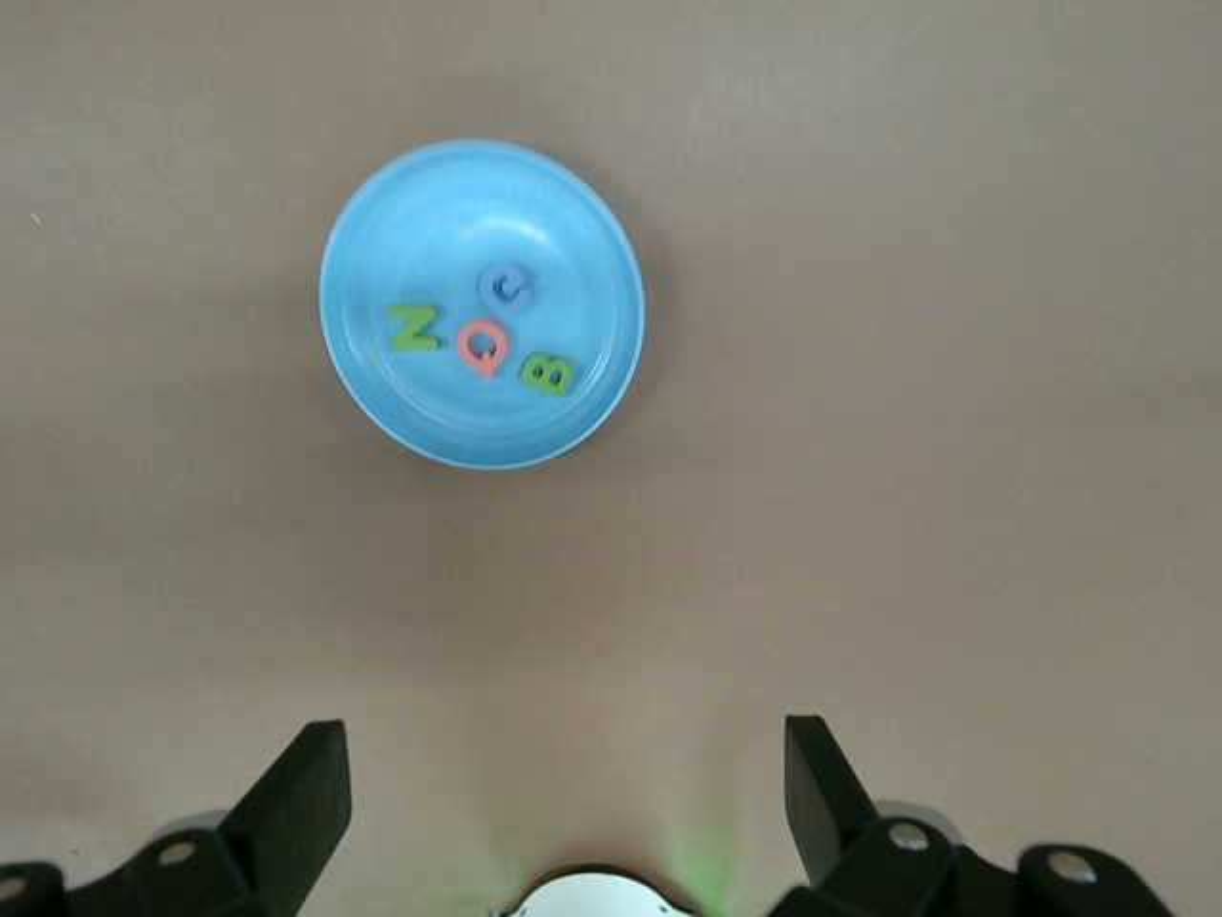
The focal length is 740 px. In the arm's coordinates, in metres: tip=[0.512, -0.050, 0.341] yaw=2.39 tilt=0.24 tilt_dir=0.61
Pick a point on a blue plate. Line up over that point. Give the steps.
Blue plate: pixel (482, 291)
Where the gripper would land: (617, 382)
Error right in the image ≈ -0.084 m
Error up in the image ≈ 0.054 m
Image right, in the arm's axes = (cos(yaw), sin(yaw)) = (cos(2.39), sin(2.39)) = (-0.731, 0.683)
Image up, in the arm's axes = (-sin(yaw), cos(yaw)) = (-0.683, -0.731)
Move = error right × image right + error up × image up = -0.084 × (-0.731, 0.683) + 0.054 × (-0.683, -0.731) = (0.025, -0.097) m
Goal = tip + move = (0.512, -0.050) + (0.025, -0.097) = (0.537, -0.147) m
Length of the move = √(0.025² + (-0.097)²) = 0.100 m
Lined up before moving (within 0.02 m)? 0.100 ≥ 0.02, so no
